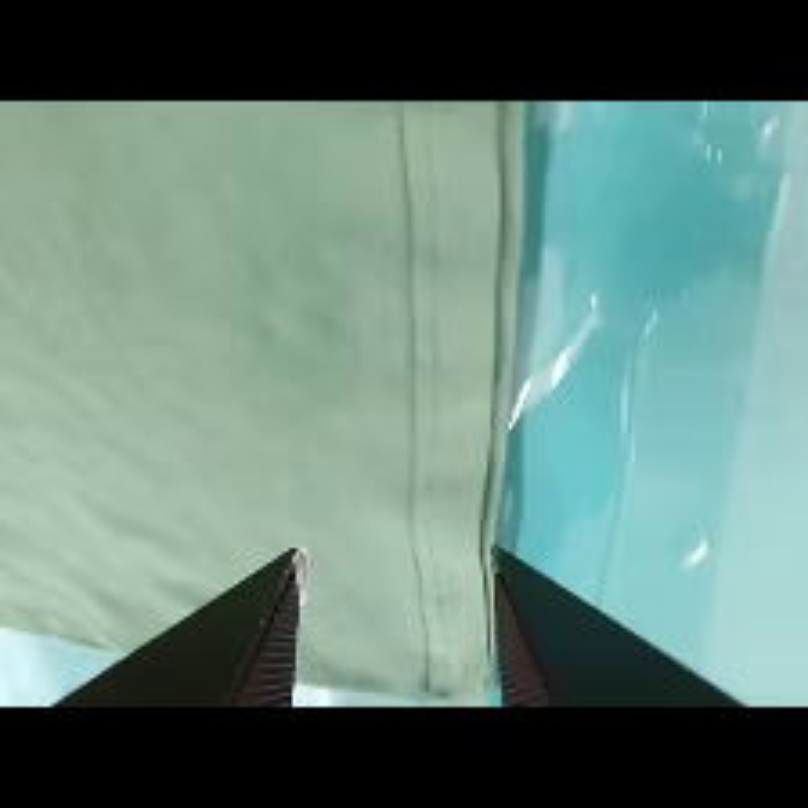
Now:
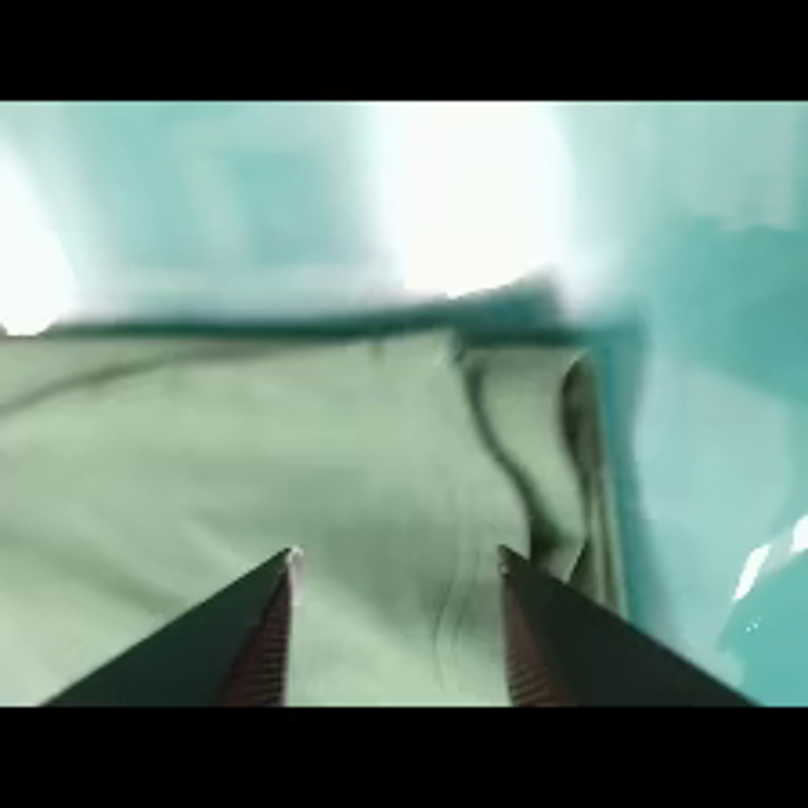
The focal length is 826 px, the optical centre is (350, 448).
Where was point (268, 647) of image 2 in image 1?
on the gripper
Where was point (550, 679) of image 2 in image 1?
on the gripper
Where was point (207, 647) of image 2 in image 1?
on the gripper
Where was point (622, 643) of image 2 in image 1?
on the gripper
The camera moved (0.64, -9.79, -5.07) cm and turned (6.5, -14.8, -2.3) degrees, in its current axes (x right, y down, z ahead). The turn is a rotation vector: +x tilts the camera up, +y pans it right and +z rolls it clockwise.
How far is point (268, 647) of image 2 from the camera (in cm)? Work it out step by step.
Match in image 1: it moves with the camera, so can't triangulate
Estimated depth ≈ 14.0 cm
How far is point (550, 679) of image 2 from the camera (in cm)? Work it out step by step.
Match in image 1: it moves with the camera, so can't triangulate
Estimated depth ≈ 14.1 cm
